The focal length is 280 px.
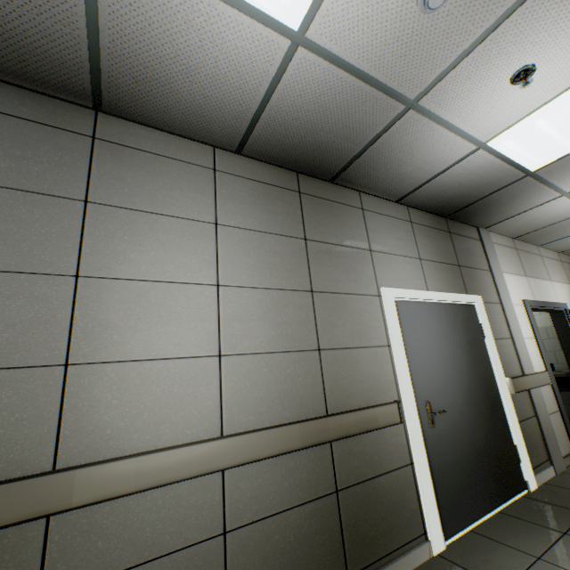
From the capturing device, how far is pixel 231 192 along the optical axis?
2312 mm

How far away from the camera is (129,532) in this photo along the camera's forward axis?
142 cm

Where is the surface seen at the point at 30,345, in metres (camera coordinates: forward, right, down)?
(1.44, -1.28, 0.30)

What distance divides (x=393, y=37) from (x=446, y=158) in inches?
56.1

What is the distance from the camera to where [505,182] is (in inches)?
127

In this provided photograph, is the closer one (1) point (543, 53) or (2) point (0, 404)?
(2) point (0, 404)

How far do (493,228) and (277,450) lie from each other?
4.61 metres

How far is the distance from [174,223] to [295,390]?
1.48 meters

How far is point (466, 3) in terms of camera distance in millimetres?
1537

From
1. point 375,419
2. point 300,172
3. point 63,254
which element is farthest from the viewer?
point 300,172

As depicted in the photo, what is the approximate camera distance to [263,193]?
8.13 feet

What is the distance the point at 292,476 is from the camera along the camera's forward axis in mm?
1890

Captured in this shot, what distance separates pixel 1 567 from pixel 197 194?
85.1 inches

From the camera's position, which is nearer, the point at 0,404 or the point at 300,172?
the point at 0,404

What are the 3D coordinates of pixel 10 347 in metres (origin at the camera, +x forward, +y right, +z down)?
(1.40, -1.35, 0.31)

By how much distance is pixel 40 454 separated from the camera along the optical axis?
1341 mm

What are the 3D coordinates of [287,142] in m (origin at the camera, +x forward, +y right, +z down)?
(2.36, 0.02, -1.18)

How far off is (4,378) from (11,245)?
687mm

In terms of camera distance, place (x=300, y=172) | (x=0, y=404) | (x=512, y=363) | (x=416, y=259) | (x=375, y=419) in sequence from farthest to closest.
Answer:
(x=512, y=363), (x=416, y=259), (x=300, y=172), (x=375, y=419), (x=0, y=404)

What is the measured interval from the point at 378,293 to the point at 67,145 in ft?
8.89

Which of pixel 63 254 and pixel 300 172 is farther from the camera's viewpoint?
pixel 300 172

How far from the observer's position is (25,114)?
173cm

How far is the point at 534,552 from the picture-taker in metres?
2.16
